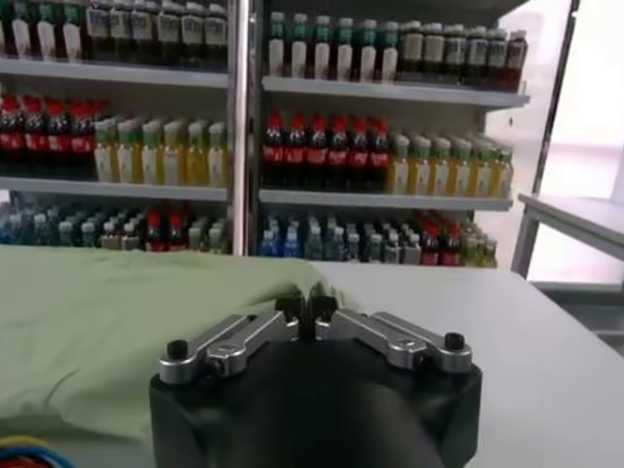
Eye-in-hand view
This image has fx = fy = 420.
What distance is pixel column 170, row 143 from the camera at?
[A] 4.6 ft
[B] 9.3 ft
A
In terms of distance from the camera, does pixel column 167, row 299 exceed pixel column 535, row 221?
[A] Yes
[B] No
B
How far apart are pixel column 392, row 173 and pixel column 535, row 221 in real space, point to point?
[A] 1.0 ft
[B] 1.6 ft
B
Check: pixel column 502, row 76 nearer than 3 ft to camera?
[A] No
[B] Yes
A
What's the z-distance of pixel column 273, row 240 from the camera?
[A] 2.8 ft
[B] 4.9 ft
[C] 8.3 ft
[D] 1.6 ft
B
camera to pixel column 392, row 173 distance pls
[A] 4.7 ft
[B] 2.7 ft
A
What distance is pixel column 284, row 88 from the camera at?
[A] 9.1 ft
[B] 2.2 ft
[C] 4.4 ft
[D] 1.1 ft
C
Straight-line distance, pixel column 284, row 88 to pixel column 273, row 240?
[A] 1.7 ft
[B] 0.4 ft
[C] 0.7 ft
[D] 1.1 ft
A
